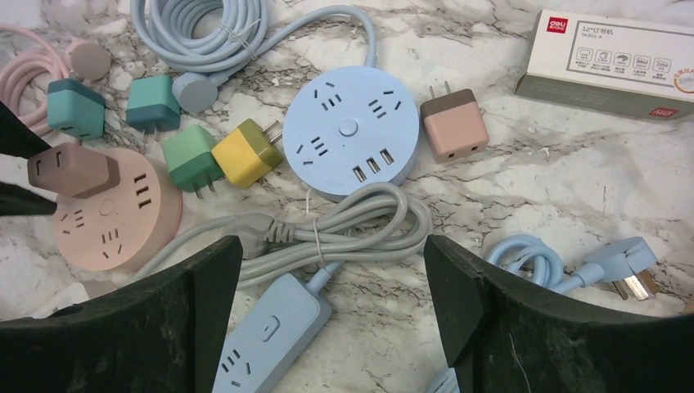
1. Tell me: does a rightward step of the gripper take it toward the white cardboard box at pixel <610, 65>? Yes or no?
Yes
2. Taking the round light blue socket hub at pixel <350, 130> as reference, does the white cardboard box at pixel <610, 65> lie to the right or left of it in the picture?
Right
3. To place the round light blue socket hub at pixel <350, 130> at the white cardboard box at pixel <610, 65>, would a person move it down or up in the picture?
Up
